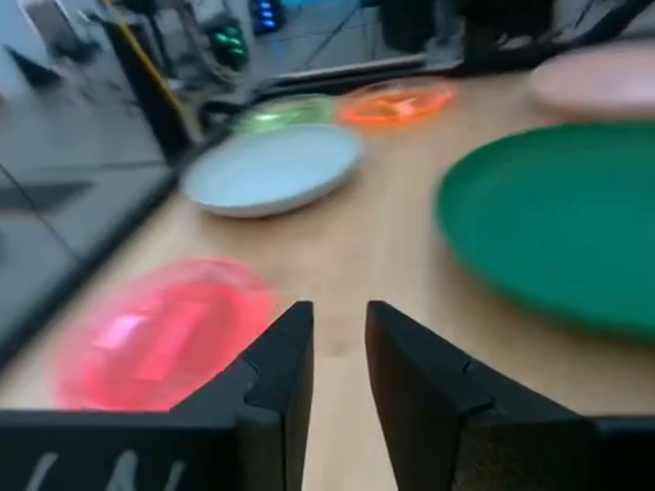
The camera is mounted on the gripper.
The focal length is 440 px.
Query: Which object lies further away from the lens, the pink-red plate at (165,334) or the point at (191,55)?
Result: The point at (191,55)
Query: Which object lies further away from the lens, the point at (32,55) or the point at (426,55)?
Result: The point at (32,55)
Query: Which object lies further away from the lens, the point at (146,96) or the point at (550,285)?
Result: The point at (146,96)
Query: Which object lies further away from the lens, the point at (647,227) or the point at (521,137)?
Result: The point at (521,137)
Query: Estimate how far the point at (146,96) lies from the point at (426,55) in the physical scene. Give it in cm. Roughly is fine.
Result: 121 centimeters
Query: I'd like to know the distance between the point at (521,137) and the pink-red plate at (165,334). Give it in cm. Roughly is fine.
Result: 35 centimeters
